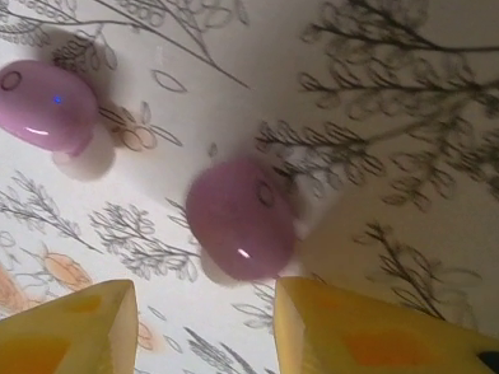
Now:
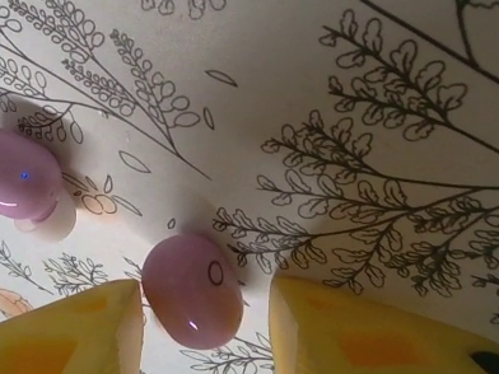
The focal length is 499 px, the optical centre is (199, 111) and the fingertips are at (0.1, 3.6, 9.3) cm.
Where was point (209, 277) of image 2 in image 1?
[259, 201]
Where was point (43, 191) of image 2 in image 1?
[77, 119]
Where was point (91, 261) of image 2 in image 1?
[135, 208]
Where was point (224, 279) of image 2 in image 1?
[275, 202]
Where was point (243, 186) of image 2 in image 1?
[285, 90]
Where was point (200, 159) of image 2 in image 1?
[236, 65]
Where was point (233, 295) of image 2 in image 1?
[285, 225]
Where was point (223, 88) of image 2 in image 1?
out of view
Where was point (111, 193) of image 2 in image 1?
[148, 124]
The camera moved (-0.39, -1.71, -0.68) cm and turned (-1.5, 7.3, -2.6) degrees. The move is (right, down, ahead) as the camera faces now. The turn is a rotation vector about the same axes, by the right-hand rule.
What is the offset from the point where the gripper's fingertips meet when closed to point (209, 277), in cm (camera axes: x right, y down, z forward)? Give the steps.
Same point in image 1: (259, 201)
Lens distortion: small
Corrected for the turn = (259, 201) rotated by (1.5, -7.3, 2.6) degrees = (191, 188)
Shift in y = 188 - 277 = -89 px
Pixels from centre = 188 - 111 = 77 px
Depth = (focal length * move down - pixels from centre * move ahead) / shift = (499 * (-1.71) - 77 * (-0.68)) / (-89) = (-853.29 - (-52.36)) / (-89) = -800.93 / (-89) = 9.0 cm
Right of the camera = (x - centre x) * depth / focal length = (209 - 199) * 9.0 / 499 = 0.2 cm
Down from the camera = (y - centre y) * depth / focal length = (277 - 111) * 9.0 / 499 = 3.0 cm
Offset = (right, down, depth) - fingertips = (0.2, 3.0, 9.0) - (0.1, 3.6, 9.3) = (0.1, -0.6, -0.3) cm
Between the fingers? yes
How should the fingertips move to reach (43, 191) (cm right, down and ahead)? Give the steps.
Same point in image 1: (77, 119)
Lens distortion: small
Corrected for the turn = (77, 119) rotated by (1.5, -7.3, 2.6) degrees = (7, 99)
Shift in y = 99 - 191 = -92 px
Pixels from centre = 99 - 111 = -12 px
Depth = (focal length * move down - pixels from centre * move ahead) / shift = (499 * (-1.71) - (-12) * (-0.68)) / (-92) = (-853.29 - 8.16) / (-92) = -861.45 / (-92) = 9.4 cm
Right of the camera = (x - centre x) * depth / focal length = (43 - 199) * 9.4 / 499 = -2.9 cm
Down from the camera = (y - centre y) * depth / focal length = (191 - 111) * 9.4 / 499 = 1.5 cm
Offset = (right, down, depth) - fingertips = (-2.9, 1.5, 9.4) - (0.1, 3.6, 9.3) = (-3.0, -2.1, 0.1) cm
Between the fingers? no
